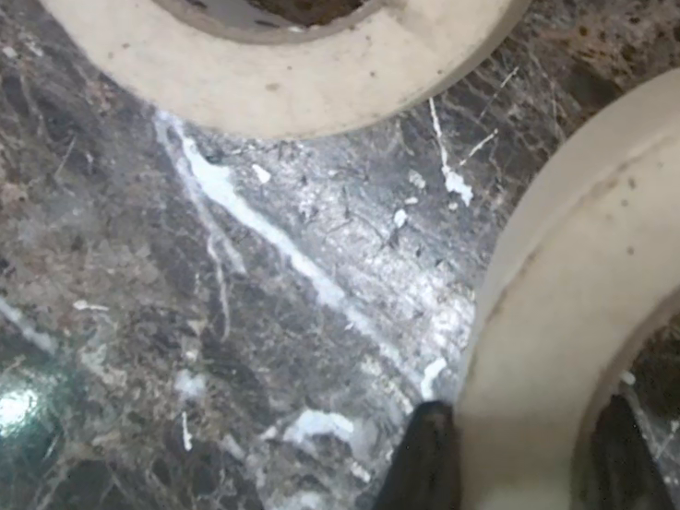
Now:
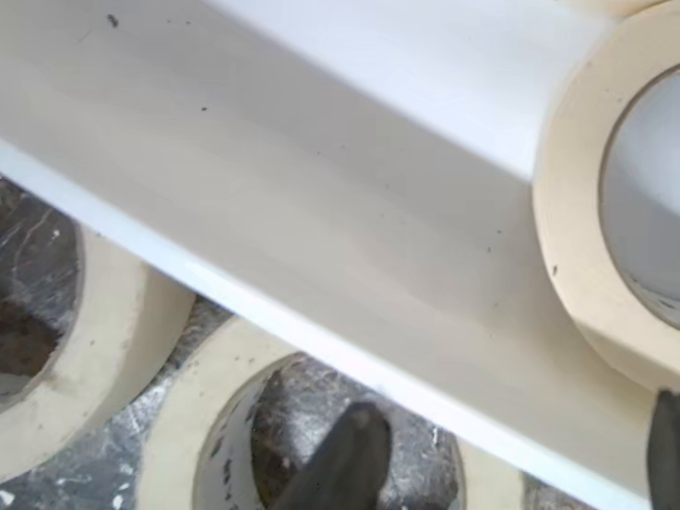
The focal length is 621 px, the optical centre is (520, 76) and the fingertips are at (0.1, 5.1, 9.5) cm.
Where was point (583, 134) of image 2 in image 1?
out of view
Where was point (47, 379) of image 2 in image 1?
[391, 6]
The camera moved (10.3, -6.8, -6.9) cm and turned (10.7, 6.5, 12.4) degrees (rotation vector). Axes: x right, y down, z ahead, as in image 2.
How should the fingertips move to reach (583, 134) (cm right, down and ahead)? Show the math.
In image 1: out of view, so can't triangulate
Estimated depth ≈ 19.0 cm
Right of the camera ≈ 1.9 cm
Down from the camera ≈ 1.6 cm
Offset = (right, down, depth) − fingertips = (1.9, 1.6, 19.0) − (0.1, 5.1, 9.5) = (1.8, -3.5, 9.5) cm
Between the fingers? no
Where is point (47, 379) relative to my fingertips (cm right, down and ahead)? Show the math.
In image 1: (391, 6)
Lens distortion: small
With the camera's turn undone = (391, 6) rotated by (-10.7, -6.5, -12.4) degrees = (316, 159)
Shift in x = 316 − 47 = 269 px
Pixels from centre = 316 − 520 = -204 px
Depth = (focal length × move right − pixels from centre × move ahead) ÷ shift = (621 × 10.3 − (-204) × (-6.9)) ÷ 269 = (6396.3 − 1407.6) ÷ 269 = 4988.7 ÷ 269 = 18.5 cm
Right of the camera ≈ -14.1 cm
Down from the camera ≈ 8.5 cm
Offset = (right, down, depth) − fingertips = (-14.1, 8.5, 18.5) − (0.1, 5.1, 9.5) = (-14.2, 3.4, 9.0) cm
Between the fingers? no
